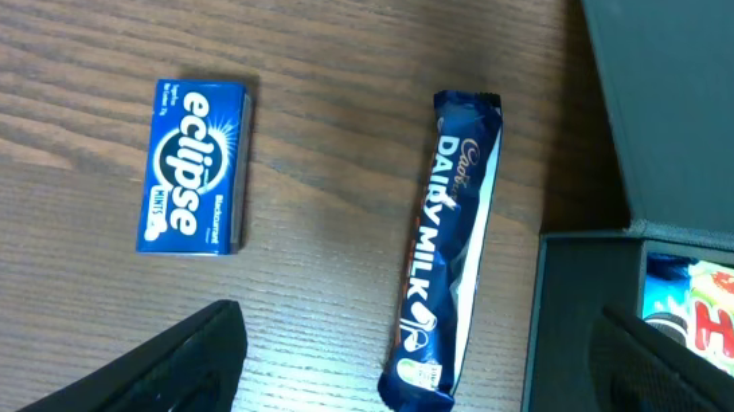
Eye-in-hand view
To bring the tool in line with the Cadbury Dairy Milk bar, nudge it right.
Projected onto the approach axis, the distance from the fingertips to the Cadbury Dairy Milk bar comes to 8.2 cm.
